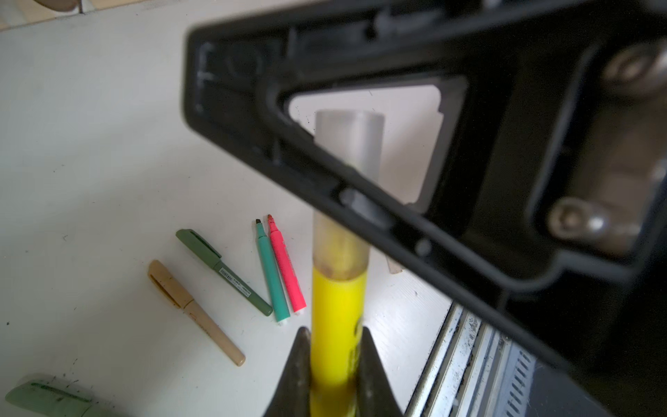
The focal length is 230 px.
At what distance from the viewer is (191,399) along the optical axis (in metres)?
0.215

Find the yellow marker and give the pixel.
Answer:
(337, 300)

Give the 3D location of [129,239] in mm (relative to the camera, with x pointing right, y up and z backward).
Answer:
(-224, -33, -256)

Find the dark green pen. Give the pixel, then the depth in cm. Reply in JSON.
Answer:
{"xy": [223, 270], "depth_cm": 25.8}

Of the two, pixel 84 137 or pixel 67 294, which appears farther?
pixel 84 137

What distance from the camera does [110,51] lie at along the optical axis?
353 millimetres

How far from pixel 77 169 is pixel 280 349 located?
12.06 inches

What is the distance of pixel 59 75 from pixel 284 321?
433 mm

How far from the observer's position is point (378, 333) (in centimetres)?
28.3

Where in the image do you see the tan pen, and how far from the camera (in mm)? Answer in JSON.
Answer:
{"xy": [195, 310], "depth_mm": 237}

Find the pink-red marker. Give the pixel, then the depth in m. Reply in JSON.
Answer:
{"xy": [287, 267], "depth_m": 0.276}

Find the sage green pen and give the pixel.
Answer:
(47, 399)

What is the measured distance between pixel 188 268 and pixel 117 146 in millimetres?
181

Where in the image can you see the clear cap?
[348, 144]

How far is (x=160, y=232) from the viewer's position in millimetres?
267

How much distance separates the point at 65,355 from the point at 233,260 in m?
0.152

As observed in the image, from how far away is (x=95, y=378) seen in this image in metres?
0.205

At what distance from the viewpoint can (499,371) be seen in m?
0.298

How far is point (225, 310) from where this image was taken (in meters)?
0.252

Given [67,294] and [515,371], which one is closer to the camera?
[67,294]

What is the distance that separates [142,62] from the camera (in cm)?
36.0

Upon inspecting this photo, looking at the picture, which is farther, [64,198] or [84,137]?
[84,137]

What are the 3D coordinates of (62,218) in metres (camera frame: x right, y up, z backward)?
(-0.289, -0.011, -0.248)
